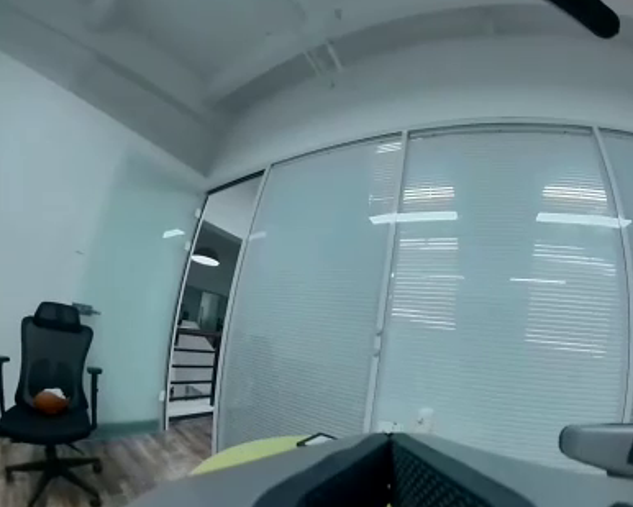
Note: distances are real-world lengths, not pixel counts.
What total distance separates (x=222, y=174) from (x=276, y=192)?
0.950 metres

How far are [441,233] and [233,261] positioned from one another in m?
4.154

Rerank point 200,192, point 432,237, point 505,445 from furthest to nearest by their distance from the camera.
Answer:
point 200,192
point 432,237
point 505,445

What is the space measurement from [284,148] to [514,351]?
2.083 metres

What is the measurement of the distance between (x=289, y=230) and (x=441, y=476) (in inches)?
63.32

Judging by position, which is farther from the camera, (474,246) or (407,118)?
(407,118)

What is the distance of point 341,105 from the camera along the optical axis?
74.66 inches

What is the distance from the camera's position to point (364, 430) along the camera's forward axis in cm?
87.7

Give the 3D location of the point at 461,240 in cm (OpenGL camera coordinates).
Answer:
(63.3, 8.4, -98.5)

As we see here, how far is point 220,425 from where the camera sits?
1.418 metres

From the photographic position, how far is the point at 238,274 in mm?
1773

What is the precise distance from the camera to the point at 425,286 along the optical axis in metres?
0.998

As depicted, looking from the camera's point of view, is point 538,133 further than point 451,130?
No

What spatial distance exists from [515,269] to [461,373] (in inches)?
19.44

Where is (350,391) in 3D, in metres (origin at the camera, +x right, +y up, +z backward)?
(0.132, -0.627, -1.007)

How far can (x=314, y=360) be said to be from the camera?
3.873 feet

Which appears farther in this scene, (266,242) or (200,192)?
(200,192)

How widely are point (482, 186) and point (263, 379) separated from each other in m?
1.569

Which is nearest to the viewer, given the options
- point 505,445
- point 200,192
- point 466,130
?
point 505,445

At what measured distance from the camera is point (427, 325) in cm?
92.6

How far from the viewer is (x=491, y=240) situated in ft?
2.983

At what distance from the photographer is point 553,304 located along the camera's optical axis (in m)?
0.660

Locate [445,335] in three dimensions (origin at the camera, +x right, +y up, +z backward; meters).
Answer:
(0.518, -0.323, -0.866)
